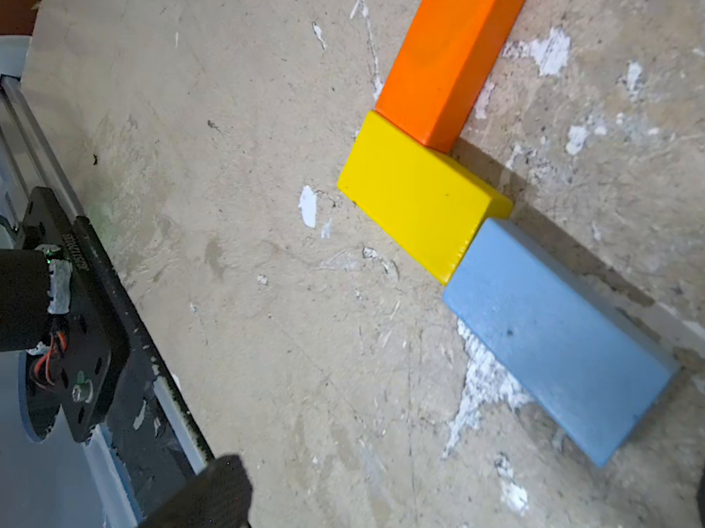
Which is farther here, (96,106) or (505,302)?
(96,106)

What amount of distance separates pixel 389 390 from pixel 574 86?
0.380ft

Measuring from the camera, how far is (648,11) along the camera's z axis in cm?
10.5

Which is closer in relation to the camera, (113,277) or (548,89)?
(548,89)

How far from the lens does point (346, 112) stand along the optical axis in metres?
0.19

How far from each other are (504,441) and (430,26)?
12.4 centimetres

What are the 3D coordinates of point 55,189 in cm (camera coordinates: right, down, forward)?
(-22.7, -5.9, 43.6)

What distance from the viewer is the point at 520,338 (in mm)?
119

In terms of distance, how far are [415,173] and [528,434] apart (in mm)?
82

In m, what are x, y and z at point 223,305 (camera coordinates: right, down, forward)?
(-0.060, 0.018, 0.255)

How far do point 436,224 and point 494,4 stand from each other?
6.4cm

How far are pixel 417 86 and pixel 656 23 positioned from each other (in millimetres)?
73

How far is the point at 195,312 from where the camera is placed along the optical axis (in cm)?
27.4

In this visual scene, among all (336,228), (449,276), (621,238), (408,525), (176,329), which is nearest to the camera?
(621,238)

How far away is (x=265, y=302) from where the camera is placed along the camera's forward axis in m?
0.23

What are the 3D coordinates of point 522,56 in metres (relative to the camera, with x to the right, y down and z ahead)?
(0.053, -0.061, 0.133)

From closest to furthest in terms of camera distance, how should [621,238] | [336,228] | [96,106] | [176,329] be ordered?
[621,238], [336,228], [176,329], [96,106]

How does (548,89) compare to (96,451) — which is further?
(96,451)

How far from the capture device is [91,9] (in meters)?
0.41

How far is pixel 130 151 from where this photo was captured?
34.2 cm

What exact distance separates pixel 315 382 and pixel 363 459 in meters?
0.04

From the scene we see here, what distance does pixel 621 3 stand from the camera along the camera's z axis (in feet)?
0.36

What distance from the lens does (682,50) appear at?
0.326 ft
